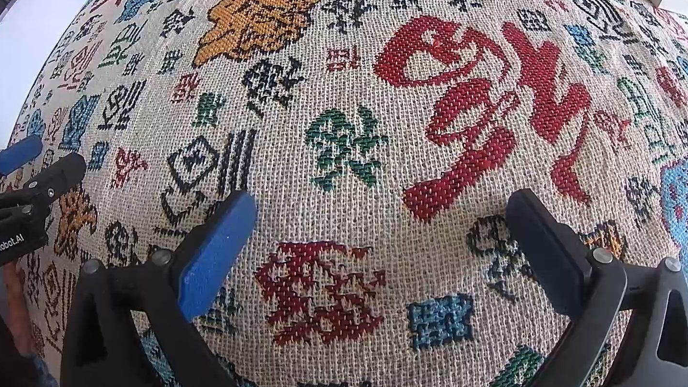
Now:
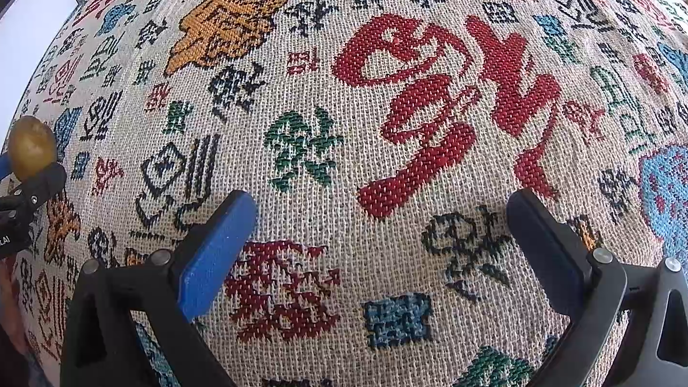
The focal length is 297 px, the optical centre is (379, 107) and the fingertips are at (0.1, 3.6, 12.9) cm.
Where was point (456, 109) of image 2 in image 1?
[497, 114]
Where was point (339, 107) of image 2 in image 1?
[383, 107]
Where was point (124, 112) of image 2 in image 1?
[148, 102]
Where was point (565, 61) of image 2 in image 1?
[595, 72]
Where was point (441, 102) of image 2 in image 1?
[482, 106]
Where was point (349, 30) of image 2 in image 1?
[389, 29]
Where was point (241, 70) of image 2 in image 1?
[277, 64]
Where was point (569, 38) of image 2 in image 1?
[597, 49]
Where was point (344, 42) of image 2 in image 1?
[384, 41]
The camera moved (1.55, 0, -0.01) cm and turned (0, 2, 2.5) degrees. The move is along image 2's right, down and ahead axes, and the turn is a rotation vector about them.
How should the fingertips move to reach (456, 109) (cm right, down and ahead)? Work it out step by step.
Match in image 1: (497, 114)
Lens distortion: too large to triangulate
Depth ≈ 13.5 cm
Right of the camera = (x - centre x) × depth / focal length = (456 - 379) × 13.5 / 297 = 3.5 cm
Down from the camera = (y - centre y) × depth / focal length = (109 - 107) × 13.5 / 297 = 0.1 cm
From the fingertips = (right, down, depth) - fingertips = (3.5, 0.1, 13.5) - (0.1, 3.6, 12.9) = (3.4, -3.5, 0.6) cm
Would the fingertips close on that exact spot? no
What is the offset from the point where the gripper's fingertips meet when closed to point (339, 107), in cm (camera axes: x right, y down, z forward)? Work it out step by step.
Match in image 1: (383, 107)
Lens distortion: small
Corrected for the turn = (383, 107) rotated by (0, -2, -2.5) degrees = (373, 107)
Disparity in x = 373 - 339 = 34 px
Pixels from centre = 373 - 379 = -6 px
Depth = (focal length × move right - pixels from centre × move ahead) / disparity = (297 × 1.55 - (-6) × (-0.01)) / 34 = (460.35 - 0.06) / 34 = 460.29 / 34 = 13.5 cm
Right of the camera = (x - centre x) × depth / focal length = (339 - 379) × 13.5 / 297 = -1.8 cm
Down from the camera = (y - centre y) × depth / focal length = (107 - 107) × 13.5 / 297 = 0.0 cm
From the fingertips = (right, down, depth) - fingertips = (-1.8, 0.0, 13.5) - (0.1, 3.6, 12.9) = (-1.9, -3.6, 0.6) cm
Would the fingertips close on that exact spot? no
